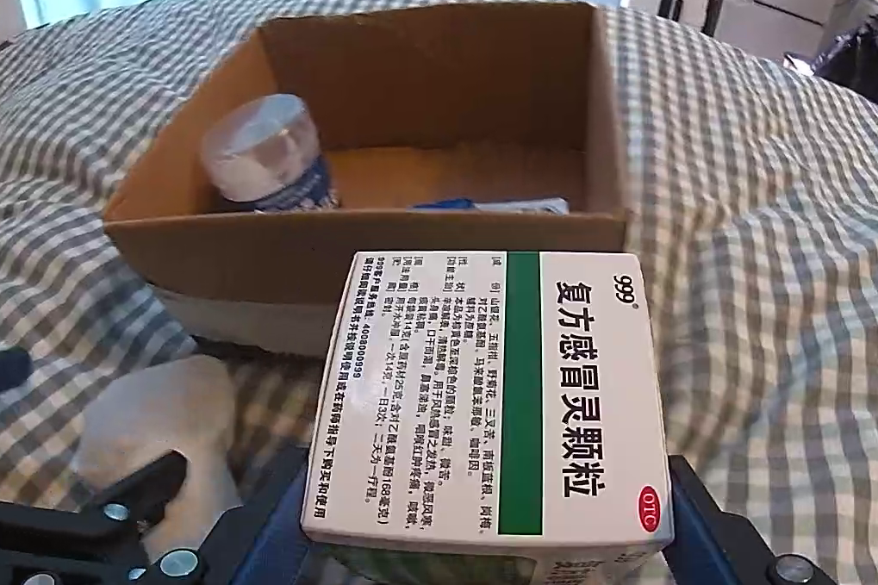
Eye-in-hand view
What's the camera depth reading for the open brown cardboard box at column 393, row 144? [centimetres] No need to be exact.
Estimated at 36 centimeters.
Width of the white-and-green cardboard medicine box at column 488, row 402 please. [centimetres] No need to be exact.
Approximately 8 centimeters.
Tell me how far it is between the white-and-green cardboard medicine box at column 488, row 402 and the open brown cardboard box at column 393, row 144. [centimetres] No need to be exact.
About 30 centimeters apart.
